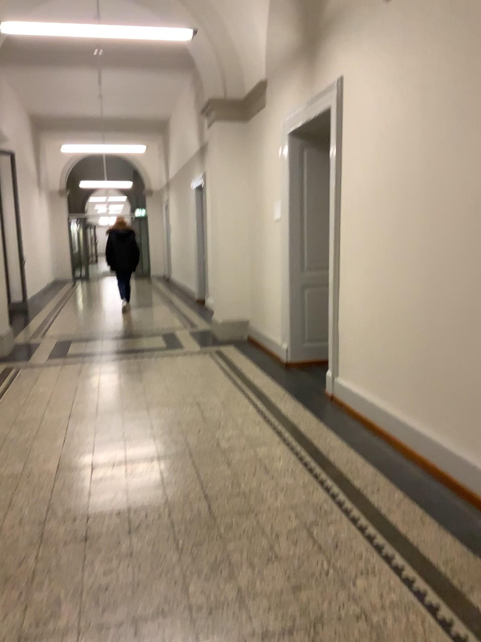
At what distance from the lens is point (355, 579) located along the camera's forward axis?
2080mm

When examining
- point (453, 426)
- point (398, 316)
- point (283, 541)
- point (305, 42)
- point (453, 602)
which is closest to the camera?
point (453, 602)

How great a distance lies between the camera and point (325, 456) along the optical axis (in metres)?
3.21

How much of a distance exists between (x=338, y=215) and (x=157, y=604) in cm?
286

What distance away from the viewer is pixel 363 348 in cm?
384

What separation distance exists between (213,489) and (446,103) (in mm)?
2389

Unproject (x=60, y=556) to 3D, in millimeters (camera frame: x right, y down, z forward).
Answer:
(-776, 1049, 2307)

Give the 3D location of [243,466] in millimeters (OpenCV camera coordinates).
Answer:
(21, 896, 3137)

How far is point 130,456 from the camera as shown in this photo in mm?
3336

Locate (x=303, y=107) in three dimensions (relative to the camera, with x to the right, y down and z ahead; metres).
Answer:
(0.55, -1.78, 4.60)

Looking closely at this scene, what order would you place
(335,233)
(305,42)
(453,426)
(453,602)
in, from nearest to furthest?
(453,602), (453,426), (335,233), (305,42)

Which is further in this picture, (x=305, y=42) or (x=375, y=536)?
(x=305, y=42)

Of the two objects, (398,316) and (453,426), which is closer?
(453,426)

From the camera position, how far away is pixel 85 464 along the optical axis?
3264 mm

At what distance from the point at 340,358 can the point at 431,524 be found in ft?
5.81

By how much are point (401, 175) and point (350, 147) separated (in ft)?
2.39

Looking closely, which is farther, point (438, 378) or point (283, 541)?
point (438, 378)

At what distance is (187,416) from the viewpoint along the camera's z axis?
397 centimetres

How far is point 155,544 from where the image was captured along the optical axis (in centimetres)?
238

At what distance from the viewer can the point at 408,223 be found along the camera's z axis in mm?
3172

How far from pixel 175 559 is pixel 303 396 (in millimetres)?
2298

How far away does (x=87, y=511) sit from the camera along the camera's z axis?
8.76ft

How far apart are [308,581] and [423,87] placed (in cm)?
258
